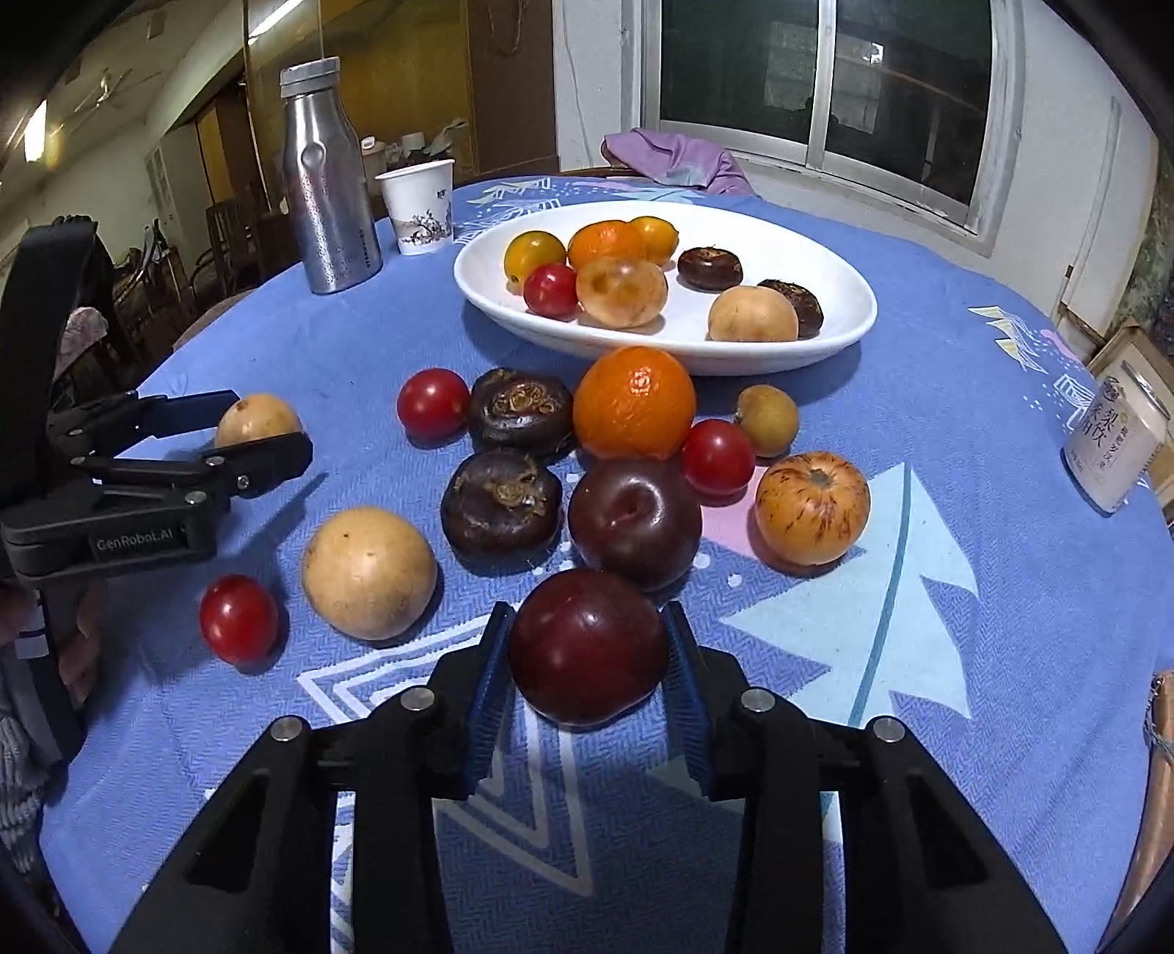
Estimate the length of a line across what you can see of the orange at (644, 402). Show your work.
Actual size ≈ 4.2 cm
Endpoints: (574, 400), (695, 404)
Apparent size = √((695 − 574)² + (404 − 400)²) = 121 px
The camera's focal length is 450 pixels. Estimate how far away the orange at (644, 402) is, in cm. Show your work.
Distance = focal length × actual size / apparent size = 450 × 4.2 / 121 = 15.6 cm
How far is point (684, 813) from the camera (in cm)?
9.5
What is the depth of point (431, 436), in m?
0.18
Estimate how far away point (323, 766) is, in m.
0.06
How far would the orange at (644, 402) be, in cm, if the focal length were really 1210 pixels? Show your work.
Distance = focal length × actual size / apparent size = 1210 × 4.2 / 121 = 42.0 cm
